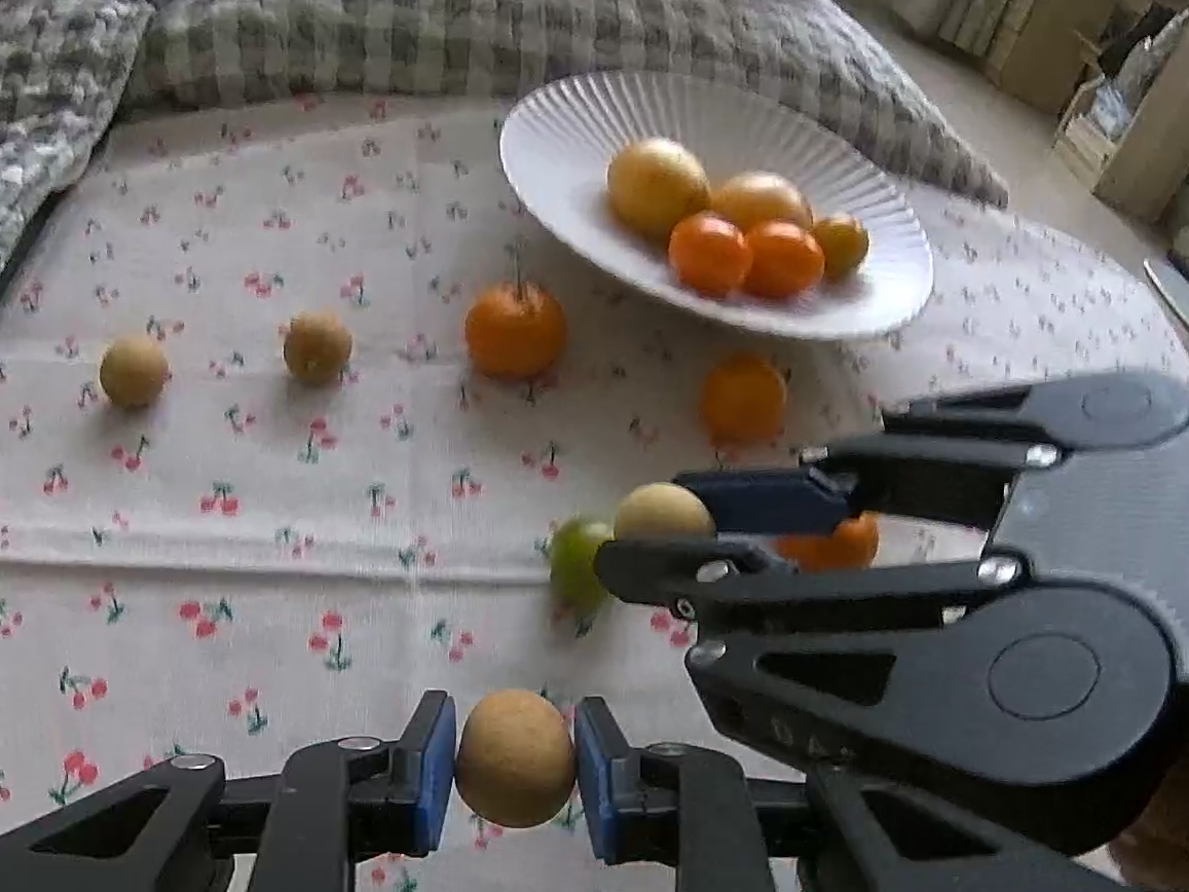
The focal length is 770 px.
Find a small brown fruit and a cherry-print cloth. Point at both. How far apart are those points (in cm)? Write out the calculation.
Small brown fruit: at (316, 345), depth ≈ 27.1 cm
Cherry-print cloth: at (247, 568), depth ≈ 24.0 cm
Offset in the image plane ≈ 8.2 cm
Depth offset = 27.1 - 24.0 = 3.1 cm
Distance = sqrt(offset in the image plane^2 + depth offset^2) = sqrt(8.2^2 + 3.1^2) = 8.8 cm
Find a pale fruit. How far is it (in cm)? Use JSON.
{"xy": [658, 183], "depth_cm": 31.5}
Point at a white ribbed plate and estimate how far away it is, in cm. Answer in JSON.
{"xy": [561, 137], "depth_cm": 33.9}
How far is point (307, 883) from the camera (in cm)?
6.9
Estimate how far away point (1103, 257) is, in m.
0.467
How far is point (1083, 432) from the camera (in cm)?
13.0
